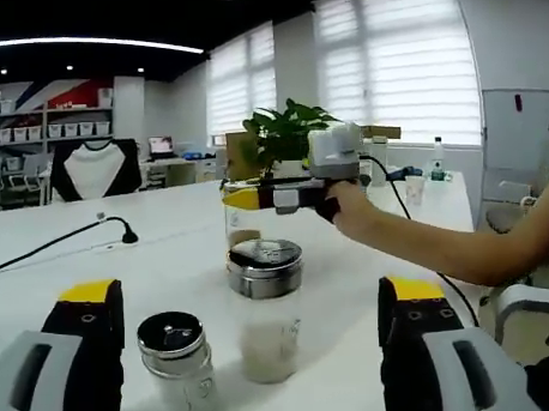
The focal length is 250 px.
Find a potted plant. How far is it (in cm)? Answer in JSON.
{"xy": [281, 132], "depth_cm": 93.3}
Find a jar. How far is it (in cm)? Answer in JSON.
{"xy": [264, 266], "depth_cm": 15.0}
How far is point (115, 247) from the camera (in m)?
0.45
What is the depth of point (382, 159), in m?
1.00
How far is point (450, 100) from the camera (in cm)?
163.2
